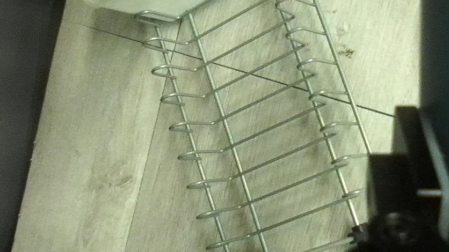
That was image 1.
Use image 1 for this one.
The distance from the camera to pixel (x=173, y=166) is 578 millimeters.
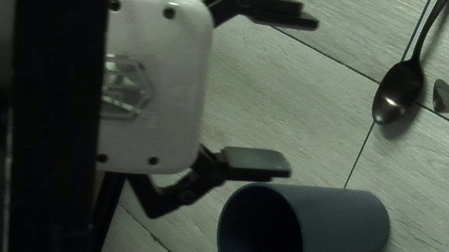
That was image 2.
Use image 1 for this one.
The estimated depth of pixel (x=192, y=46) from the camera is 567 millimeters.
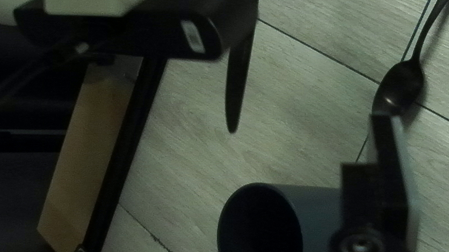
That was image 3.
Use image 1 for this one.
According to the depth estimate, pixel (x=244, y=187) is 516 millimeters from the camera.
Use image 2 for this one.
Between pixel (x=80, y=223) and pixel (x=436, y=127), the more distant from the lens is pixel (x=436, y=127).
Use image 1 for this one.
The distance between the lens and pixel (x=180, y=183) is 572 millimeters.
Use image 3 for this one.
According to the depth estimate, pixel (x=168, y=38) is 332 millimeters from the camera.
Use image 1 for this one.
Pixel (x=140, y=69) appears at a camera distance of 605 millimeters.
